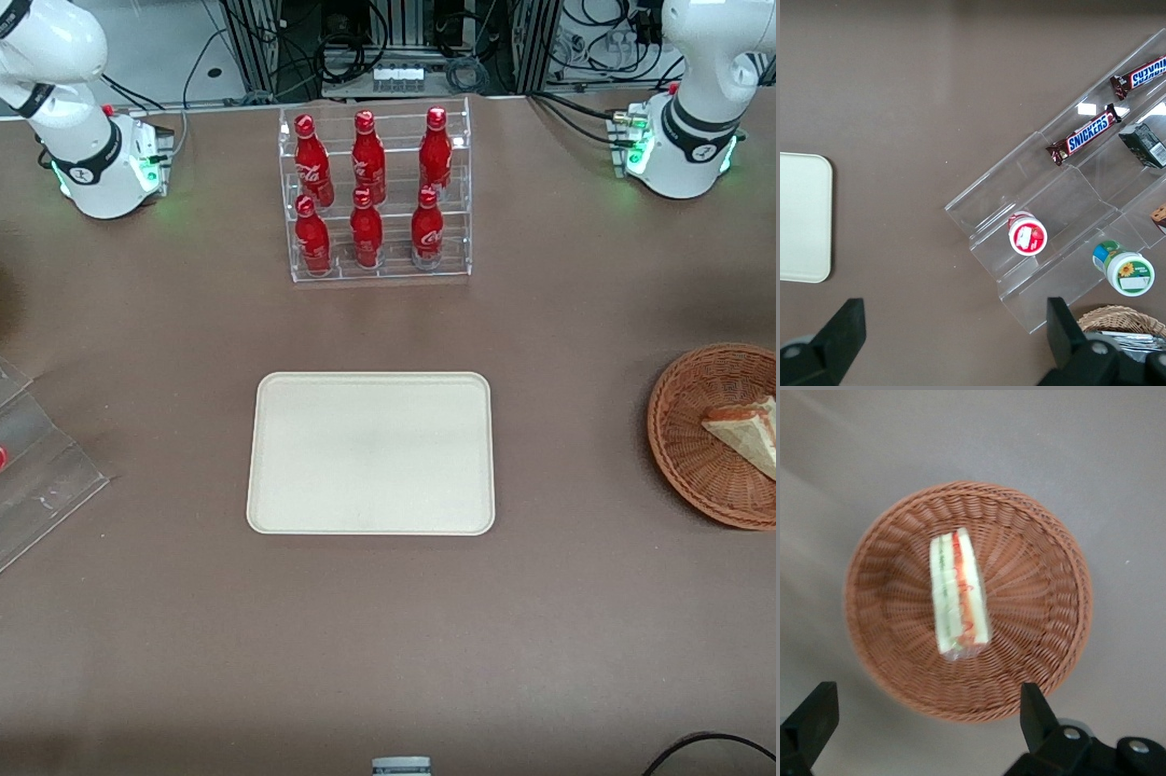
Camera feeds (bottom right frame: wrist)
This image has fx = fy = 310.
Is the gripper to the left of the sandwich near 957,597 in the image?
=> Yes.
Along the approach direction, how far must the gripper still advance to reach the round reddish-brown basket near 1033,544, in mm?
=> About 239 millimeters.
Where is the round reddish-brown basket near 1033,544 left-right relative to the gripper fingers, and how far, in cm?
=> Right 11.2 centimeters.
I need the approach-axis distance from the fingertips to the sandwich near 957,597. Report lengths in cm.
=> About 15.8 centimeters.
